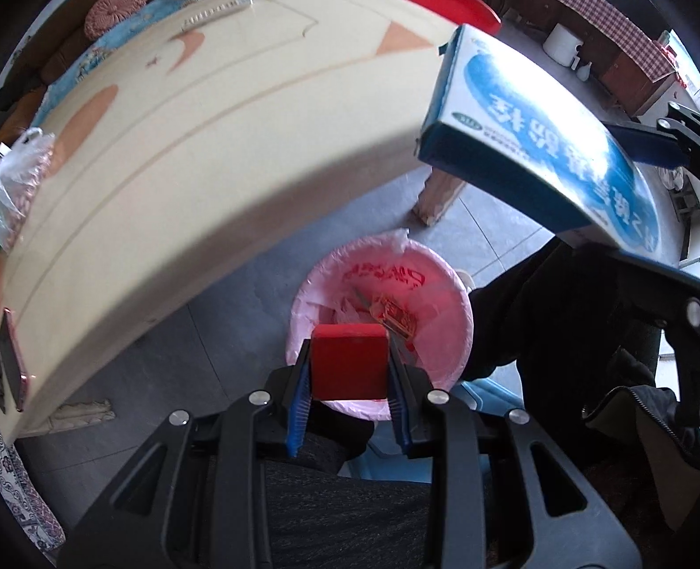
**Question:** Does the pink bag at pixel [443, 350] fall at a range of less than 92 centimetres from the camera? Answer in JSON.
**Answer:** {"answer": true}

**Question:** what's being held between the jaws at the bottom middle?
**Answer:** a small red block

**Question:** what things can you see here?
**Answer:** a table, a lined bin, a red block, a blue and white box, a plastic bag, black grippers

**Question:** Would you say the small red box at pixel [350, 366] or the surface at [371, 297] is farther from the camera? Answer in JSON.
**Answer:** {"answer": "surface at [371, 297]"}

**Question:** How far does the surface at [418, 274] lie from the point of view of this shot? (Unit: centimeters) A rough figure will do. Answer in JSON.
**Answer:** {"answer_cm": 45}

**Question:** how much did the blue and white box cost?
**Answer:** i can't tell what it cost from the photo.

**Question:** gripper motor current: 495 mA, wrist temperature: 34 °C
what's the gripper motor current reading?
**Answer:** the gripper motor current is 495 mA.

